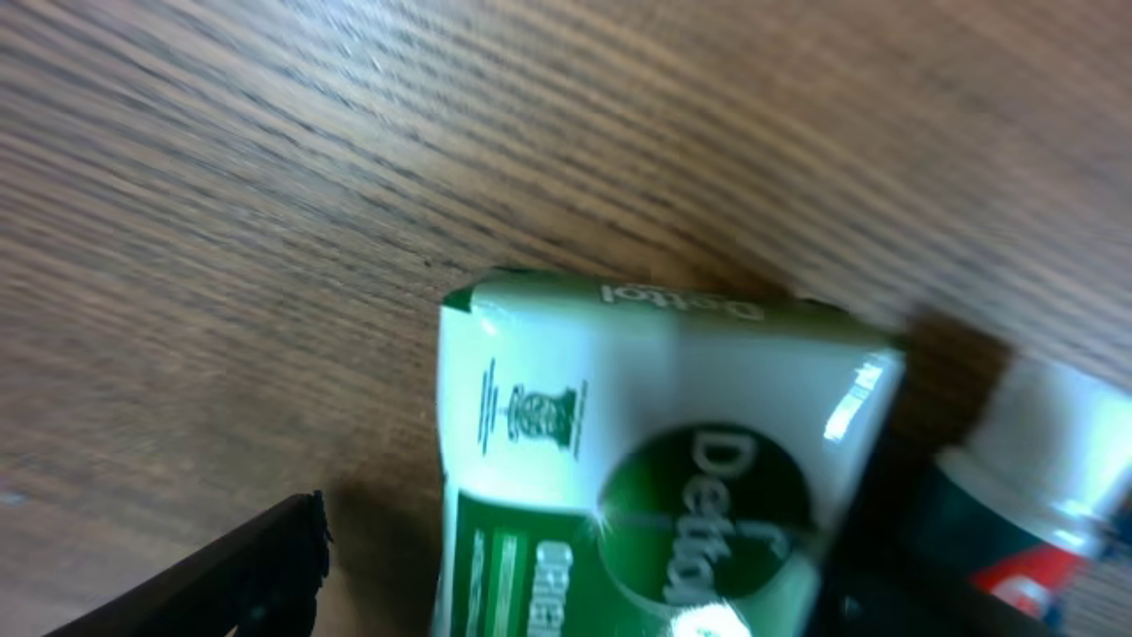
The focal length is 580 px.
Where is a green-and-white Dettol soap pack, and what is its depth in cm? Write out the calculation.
Position in the image: (658, 414)
Edge pixels: (443, 452), (866, 458)
Size in the image = √((866 - 443)² + (458 - 452)²) = 423 px
Actual size ≈ 5.4 cm
Depth = focal length × actual size / size in the image = 580 × 5.4 / 423 = 7.4 cm
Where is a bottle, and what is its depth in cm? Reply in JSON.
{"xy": [1023, 489], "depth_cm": 8.9}
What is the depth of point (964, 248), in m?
0.094
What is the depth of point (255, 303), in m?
0.096
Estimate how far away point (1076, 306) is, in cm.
9.7
